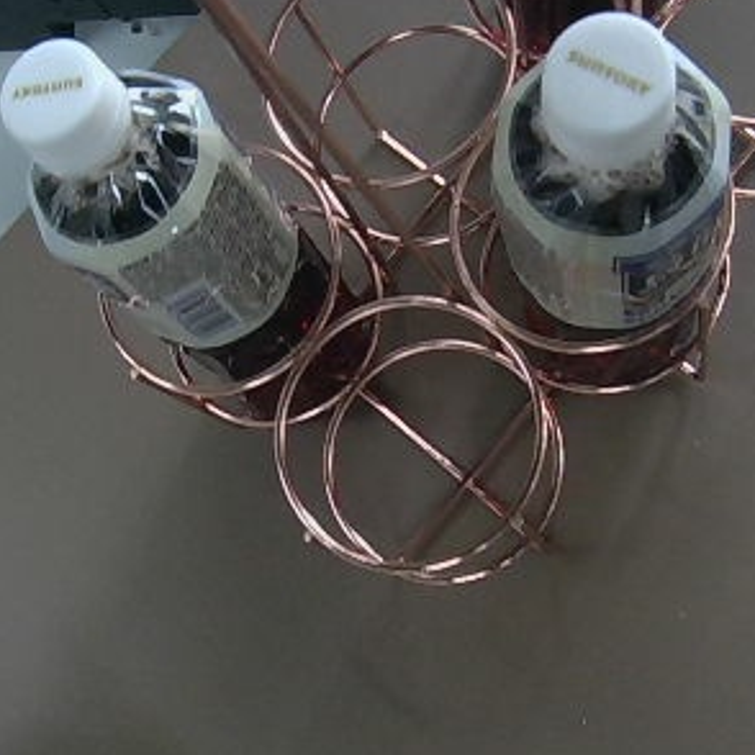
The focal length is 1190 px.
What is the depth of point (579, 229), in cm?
30.2
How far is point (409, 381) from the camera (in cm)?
49.1
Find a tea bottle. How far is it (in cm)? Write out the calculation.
Location: (612, 178)
Edges: (491, 177), (728, 177)
Apparent size = 728 - 491 = 237 px
True size ~ 5.9 cm
Distance = focal length * true size / apparent size = 1190 * 5.9 / 237 = 29.6 cm
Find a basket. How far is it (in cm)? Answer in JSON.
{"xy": [550, 440], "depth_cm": 46.9}
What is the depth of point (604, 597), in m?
0.458
